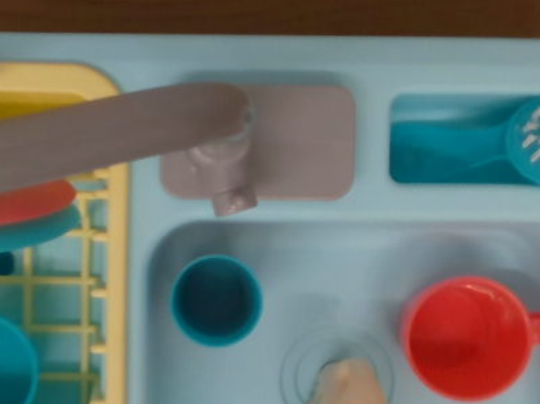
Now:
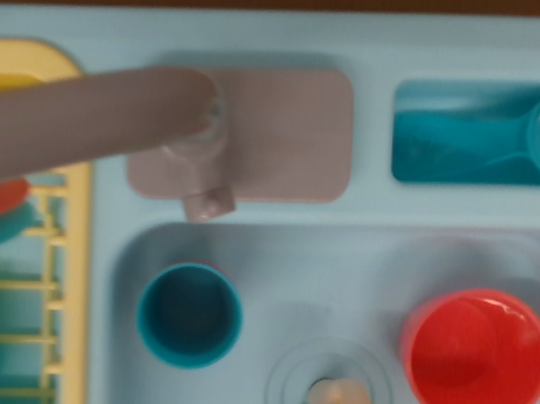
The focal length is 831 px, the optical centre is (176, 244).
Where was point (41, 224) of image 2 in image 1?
[81, 226]
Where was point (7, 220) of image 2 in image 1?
[57, 219]
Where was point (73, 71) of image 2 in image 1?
[113, 90]
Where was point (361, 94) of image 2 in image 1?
[362, 107]
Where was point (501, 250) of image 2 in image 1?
[487, 243]
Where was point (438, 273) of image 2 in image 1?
[432, 265]
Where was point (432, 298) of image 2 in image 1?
[428, 286]
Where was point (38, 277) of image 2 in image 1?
[78, 274]
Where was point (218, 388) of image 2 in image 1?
[238, 370]
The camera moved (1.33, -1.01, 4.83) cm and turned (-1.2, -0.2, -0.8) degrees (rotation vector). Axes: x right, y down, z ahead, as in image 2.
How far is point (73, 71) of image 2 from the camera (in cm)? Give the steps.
Same point in image 1: (113, 90)
Lens distortion: small
Corrected for the turn = (113, 90) rotated by (1.2, 0.2, 0.8) degrees = (118, 71)
Parallax in x = 118 − 73 = 45 px
Pixels from centre = 118 − 176 = -58 px
Depth = (focal length × move right − pixels from centre × move ahead) / parallax = (831 × 1.33 − (-58) × 4.83) / 45 = (1105.23 − (-280.14)) / 45 = 1385.37 / 45 = 30.8 cm
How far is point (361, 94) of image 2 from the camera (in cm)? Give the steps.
Same point in image 1: (362, 107)
Lens distortion: small
Corrected for the turn = (362, 107) rotated by (1.2, 0.2, 0.8) degrees = (368, 92)
Parallax in x = 368 − 361 = 7 px, too small to triangulate
Depth by eye ≈ 32.0 cm
